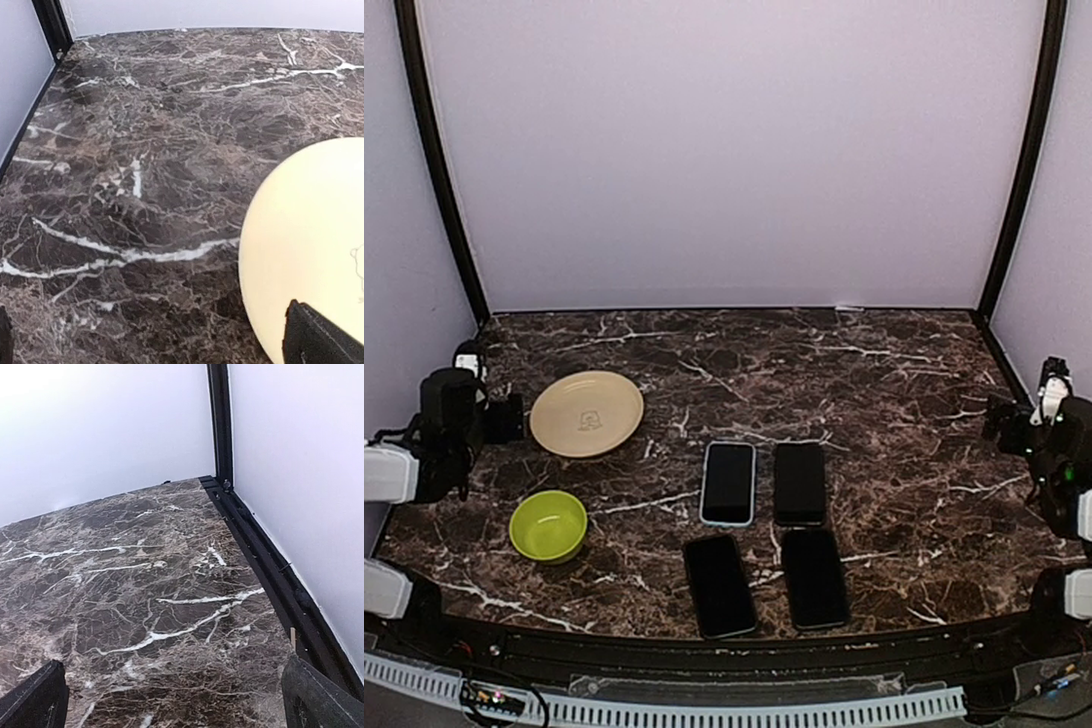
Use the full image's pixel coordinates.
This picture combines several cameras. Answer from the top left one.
the cream plate near (352, 250) observed depth (mm): 192
lateral correction for the cream plate near (352, 250): right
